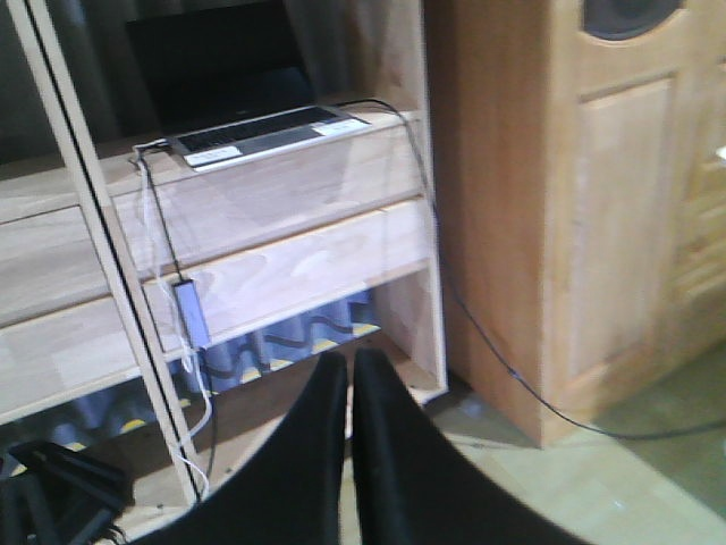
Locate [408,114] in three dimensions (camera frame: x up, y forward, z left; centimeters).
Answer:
(24.8, 103.6, -11.0)

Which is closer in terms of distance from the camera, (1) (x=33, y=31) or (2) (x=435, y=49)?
(1) (x=33, y=31)

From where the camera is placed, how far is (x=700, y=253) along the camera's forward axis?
132.7cm

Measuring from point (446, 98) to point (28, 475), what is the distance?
107.0 cm

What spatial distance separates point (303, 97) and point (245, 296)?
0.416 m

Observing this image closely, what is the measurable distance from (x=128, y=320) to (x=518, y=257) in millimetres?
745

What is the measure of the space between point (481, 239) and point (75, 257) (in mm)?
795

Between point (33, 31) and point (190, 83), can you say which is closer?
point (33, 31)

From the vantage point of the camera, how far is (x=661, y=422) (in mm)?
1312

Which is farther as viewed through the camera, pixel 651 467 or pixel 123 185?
pixel 651 467

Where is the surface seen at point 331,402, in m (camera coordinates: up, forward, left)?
(-0.025, 0.093, 0.003)

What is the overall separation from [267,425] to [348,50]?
2.817 feet

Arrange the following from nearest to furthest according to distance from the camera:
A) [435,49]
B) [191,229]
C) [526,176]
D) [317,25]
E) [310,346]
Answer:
[191,229]
[526,176]
[435,49]
[317,25]
[310,346]

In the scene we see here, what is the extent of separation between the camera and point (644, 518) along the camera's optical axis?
1.104 m

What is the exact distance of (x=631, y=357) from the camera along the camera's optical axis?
1.330m

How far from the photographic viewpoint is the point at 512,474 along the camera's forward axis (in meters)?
1.237

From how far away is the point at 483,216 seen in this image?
1.197 metres

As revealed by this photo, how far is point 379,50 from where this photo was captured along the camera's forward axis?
1118 millimetres

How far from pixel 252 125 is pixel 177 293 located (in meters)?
0.331

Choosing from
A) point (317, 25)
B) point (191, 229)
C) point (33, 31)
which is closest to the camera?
point (33, 31)

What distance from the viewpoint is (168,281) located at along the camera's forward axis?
0.938 metres

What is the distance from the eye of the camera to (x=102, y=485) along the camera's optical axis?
3.611ft

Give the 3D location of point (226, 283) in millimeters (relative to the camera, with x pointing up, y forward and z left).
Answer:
(-61, 986, 215)
